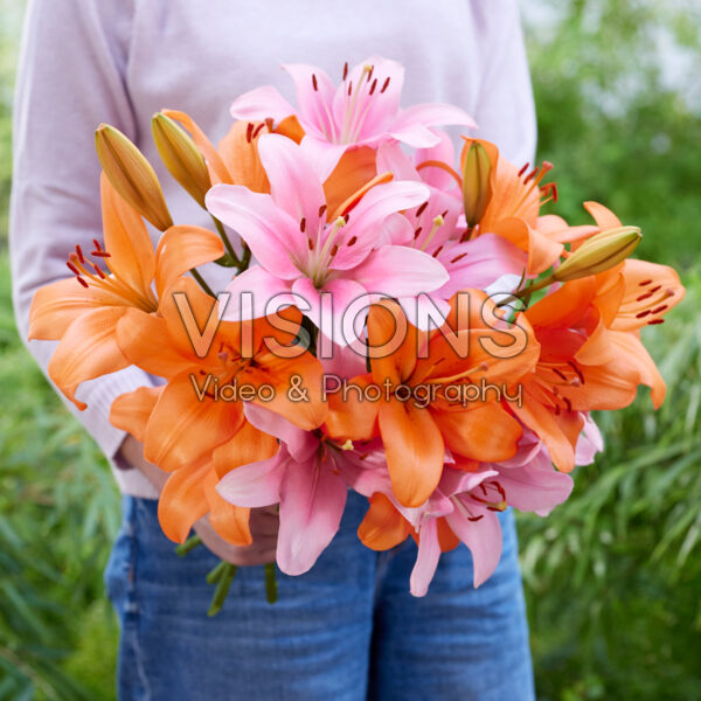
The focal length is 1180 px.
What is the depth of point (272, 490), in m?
0.737
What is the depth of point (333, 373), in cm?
73.0
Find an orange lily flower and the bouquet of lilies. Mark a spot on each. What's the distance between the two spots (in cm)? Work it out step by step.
Orange lily flower: pixel (111, 291), depth: about 77.1 cm
Bouquet of lilies: pixel (352, 324), depth: about 70.1 cm
Offset across the image: about 15.9 cm
Depth offset = 77.1 - 70.1 = 7.0 cm
Distance = sqrt(offset across the image^2 + depth offset^2) = sqrt(15.9^2 + 7.0^2) = 17.4 cm
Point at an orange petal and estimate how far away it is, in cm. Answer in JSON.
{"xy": [126, 242], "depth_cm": 76.6}
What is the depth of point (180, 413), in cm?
73.2
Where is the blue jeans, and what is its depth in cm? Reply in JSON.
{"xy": [316, 625], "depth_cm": 98.1}
